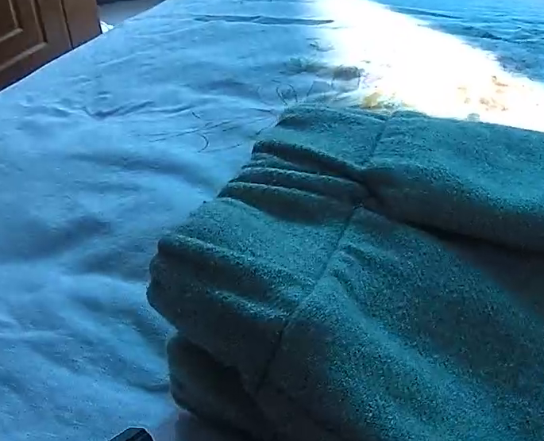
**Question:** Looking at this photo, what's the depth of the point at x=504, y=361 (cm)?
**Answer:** It's 14.9 cm away.

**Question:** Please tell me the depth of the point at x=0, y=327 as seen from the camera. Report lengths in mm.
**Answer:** Maybe 219 mm.

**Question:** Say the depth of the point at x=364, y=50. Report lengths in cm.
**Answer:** Close to 43.6 cm.

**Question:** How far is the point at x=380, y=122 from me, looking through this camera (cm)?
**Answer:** Approximately 22.9 cm.

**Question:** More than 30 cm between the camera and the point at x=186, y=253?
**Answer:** No

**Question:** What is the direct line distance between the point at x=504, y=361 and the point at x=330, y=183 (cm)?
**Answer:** Straight line: 8.3 cm.

